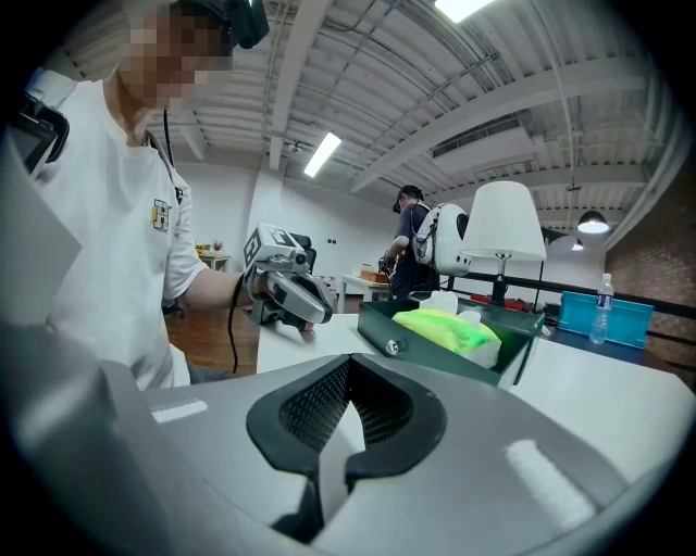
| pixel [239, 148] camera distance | 243.0 centimeters |
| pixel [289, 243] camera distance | 27.2 centimeters |
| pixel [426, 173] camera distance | 271.7 centimeters |
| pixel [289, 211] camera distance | 318.1 centimeters |
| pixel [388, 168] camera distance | 247.0 centimeters |
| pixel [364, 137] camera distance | 210.8 centimeters |
